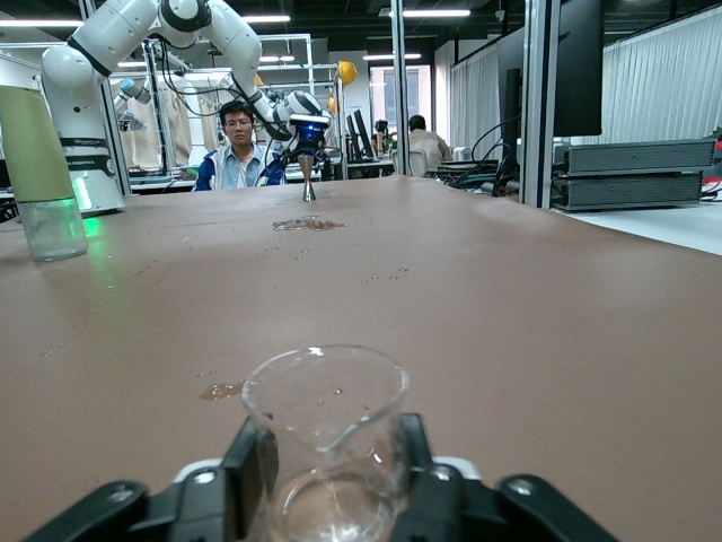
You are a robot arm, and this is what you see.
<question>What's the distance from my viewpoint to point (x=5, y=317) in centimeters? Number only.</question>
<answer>39.7</answer>
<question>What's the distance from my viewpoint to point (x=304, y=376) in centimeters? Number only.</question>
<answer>15.6</answer>
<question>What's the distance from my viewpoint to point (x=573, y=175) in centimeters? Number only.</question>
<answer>80.7</answer>
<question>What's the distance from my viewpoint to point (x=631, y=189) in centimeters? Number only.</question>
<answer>80.4</answer>
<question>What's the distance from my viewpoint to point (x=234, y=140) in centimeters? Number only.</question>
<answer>243.7</answer>
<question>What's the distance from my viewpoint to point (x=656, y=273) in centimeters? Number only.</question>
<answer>40.8</answer>
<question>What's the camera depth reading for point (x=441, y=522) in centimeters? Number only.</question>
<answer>8.9</answer>
